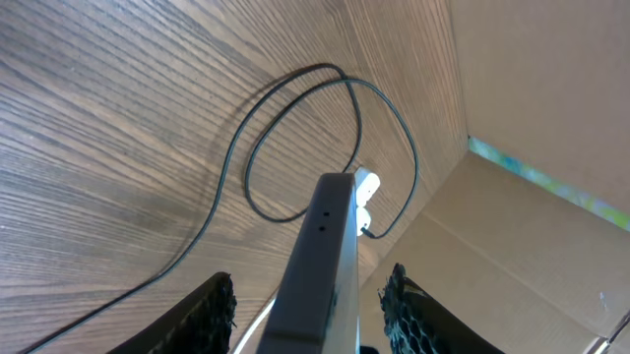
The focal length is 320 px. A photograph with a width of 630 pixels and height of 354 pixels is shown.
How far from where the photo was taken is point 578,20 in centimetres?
35.9

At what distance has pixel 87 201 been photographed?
0.268 m

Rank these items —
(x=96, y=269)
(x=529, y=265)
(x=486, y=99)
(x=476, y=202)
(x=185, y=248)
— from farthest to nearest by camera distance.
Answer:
1. (x=476, y=202)
2. (x=529, y=265)
3. (x=486, y=99)
4. (x=185, y=248)
5. (x=96, y=269)

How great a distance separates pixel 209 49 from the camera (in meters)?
0.270

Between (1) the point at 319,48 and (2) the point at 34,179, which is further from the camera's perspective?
(1) the point at 319,48

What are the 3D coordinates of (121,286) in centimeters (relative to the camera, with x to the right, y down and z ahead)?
(-20.8, 11.7, 33.9)

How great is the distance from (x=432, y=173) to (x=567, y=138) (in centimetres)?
27.9

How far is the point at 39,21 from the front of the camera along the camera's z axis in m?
0.194

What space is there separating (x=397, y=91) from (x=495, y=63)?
17.4 centimetres

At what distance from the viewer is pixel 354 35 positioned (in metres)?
0.372

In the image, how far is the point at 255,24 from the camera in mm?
285

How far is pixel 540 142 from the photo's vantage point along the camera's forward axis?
611 mm

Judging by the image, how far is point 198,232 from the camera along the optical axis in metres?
0.371

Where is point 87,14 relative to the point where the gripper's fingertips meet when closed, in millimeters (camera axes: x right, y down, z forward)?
(-149, -140, 111)

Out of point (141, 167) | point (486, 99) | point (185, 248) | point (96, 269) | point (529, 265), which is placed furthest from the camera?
point (529, 265)

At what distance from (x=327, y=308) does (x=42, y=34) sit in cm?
24.6

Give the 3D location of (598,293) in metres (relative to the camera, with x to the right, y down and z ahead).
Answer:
(0.571, 0.235, 0.641)

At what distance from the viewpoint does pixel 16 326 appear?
286 millimetres

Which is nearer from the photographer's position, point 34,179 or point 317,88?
point 34,179

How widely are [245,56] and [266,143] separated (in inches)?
4.05

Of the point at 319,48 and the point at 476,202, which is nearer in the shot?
the point at 319,48

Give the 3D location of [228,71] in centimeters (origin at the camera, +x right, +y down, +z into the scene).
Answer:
(-8.0, -9.7, 29.2)

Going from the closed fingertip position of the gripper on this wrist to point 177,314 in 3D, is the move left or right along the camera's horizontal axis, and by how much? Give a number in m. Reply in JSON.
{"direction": "left", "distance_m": 0.029}

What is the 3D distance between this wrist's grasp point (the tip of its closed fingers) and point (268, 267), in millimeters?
437

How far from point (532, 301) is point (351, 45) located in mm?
674

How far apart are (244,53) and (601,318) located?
0.813 m

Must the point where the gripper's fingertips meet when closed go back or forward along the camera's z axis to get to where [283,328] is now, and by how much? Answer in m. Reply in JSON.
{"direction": "back", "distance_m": 0.032}
